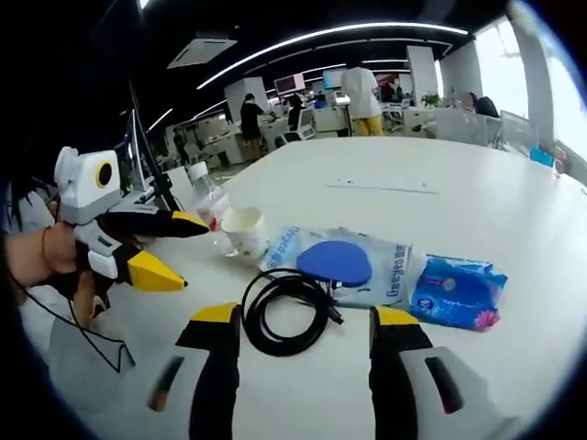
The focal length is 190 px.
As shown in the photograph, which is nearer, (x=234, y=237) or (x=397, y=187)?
(x=234, y=237)

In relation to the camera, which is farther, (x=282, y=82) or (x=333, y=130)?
(x=333, y=130)

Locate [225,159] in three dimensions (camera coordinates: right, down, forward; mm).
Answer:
(-1933, -1601, 4400)

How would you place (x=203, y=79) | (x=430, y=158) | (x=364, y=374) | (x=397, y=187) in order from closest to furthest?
(x=364, y=374) < (x=397, y=187) < (x=430, y=158) < (x=203, y=79)

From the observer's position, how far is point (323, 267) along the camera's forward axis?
26.9 cm

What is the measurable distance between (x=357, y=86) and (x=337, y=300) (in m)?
2.655

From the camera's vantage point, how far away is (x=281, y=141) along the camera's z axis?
3.022 metres

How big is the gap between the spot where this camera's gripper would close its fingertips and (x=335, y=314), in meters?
0.079

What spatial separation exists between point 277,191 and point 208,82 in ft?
18.870

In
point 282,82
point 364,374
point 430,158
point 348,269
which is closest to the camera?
point 364,374

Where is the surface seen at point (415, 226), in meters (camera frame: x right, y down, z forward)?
(0.202, 0.007, 0.304)

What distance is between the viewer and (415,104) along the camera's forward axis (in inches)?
150.06

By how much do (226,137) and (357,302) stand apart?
4661 millimetres

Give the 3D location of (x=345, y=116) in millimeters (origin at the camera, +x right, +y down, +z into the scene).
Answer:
(900, -2231, 3572)

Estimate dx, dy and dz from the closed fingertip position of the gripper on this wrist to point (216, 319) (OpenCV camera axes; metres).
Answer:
(-0.060, -0.001, -0.035)

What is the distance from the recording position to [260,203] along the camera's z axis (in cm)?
50.2

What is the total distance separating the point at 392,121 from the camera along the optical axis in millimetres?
3733

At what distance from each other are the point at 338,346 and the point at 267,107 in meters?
5.989

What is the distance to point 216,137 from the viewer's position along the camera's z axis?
14.329ft

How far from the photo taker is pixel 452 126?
98.7 centimetres

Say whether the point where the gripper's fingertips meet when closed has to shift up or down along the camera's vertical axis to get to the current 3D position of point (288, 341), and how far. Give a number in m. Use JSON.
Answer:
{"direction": "down", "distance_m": 0.078}

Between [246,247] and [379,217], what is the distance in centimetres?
24.4

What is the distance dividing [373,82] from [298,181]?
7.642 feet

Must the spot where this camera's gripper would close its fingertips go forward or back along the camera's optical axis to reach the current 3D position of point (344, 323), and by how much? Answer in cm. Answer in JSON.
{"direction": "forward", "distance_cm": 7.5}

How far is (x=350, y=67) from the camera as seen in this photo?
1.968 meters

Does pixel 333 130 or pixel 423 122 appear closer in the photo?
pixel 423 122

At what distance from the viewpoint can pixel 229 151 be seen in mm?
4147
